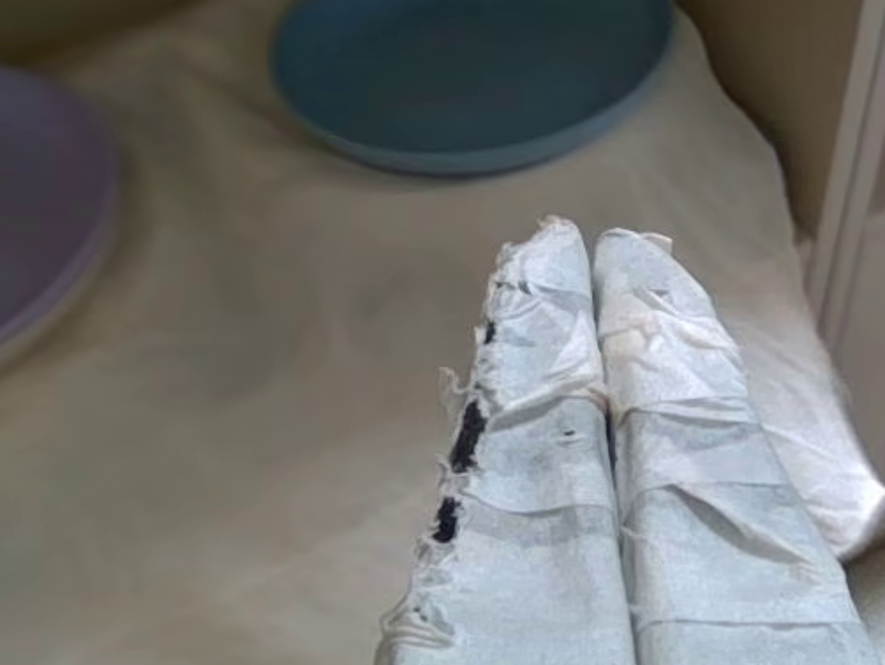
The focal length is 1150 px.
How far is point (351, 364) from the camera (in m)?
0.451
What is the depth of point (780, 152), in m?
0.558
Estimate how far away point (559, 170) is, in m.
0.488
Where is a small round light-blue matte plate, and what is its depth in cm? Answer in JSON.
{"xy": [471, 43], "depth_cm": 56.6}
